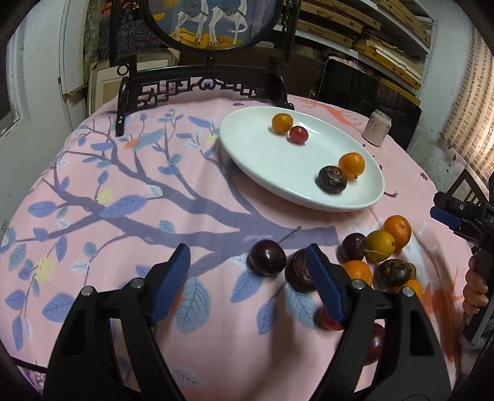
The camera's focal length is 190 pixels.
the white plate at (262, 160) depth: 25.3 cm.
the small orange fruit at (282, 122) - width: 3.5 cm.
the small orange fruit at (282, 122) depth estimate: 30.1 cm.
